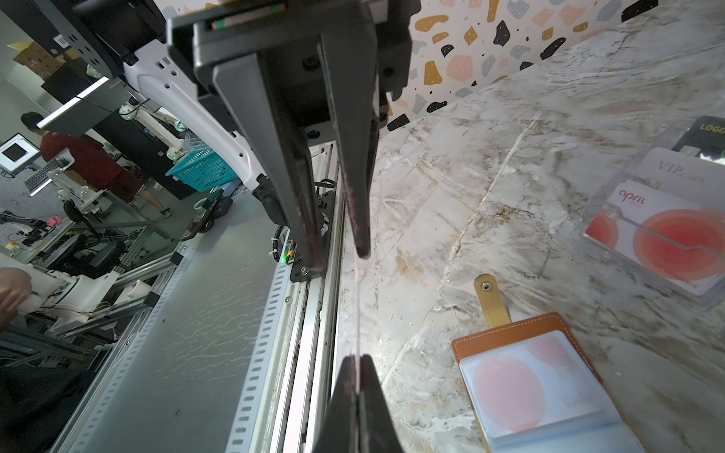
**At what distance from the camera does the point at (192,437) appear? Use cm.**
34.3 cm

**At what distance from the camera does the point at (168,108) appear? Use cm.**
32.9 cm

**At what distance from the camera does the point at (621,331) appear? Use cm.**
21.7 cm

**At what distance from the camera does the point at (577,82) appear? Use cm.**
42.0 cm

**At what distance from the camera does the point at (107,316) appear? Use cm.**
66.0 cm

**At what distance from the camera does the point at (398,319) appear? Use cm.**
31.3 cm

